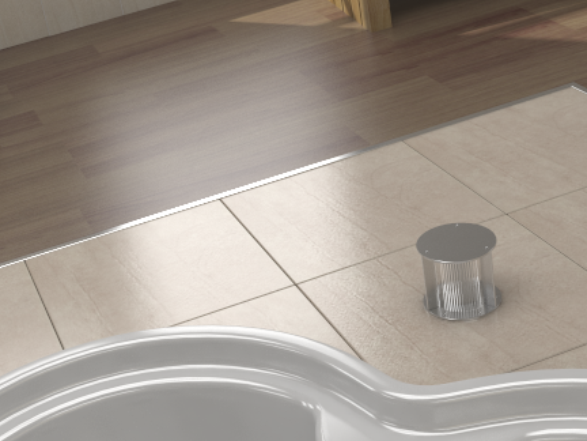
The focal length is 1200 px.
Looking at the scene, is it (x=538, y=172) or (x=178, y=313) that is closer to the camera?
(x=178, y=313)

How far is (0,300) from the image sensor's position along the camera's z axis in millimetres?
2674

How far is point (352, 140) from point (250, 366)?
939mm

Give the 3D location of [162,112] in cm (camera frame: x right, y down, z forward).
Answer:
(-39, -32, 353)

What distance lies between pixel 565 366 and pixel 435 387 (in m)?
0.23

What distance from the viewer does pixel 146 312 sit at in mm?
2536

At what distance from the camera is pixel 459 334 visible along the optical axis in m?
2.31

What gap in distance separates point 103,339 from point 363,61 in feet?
5.00

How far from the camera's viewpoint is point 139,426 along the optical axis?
243 centimetres

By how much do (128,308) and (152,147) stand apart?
84 centimetres

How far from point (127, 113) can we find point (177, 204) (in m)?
0.69

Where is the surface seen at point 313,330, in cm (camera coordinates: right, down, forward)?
(4, 21, 239)

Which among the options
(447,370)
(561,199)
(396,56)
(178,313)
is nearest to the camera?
(447,370)

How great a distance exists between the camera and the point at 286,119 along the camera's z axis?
3342mm

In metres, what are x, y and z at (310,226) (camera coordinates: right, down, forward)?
(0.04, 0.01, 2.77)

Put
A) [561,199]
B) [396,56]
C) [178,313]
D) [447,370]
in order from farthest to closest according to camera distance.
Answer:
[396,56] > [561,199] > [178,313] > [447,370]

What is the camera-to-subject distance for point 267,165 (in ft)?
10.2

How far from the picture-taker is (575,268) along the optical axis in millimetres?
2451

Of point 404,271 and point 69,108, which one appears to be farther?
point 69,108

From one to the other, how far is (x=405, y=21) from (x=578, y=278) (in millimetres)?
1669

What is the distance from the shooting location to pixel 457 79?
3401 millimetres

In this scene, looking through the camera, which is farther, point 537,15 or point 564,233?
point 537,15

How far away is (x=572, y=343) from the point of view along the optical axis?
7.32ft
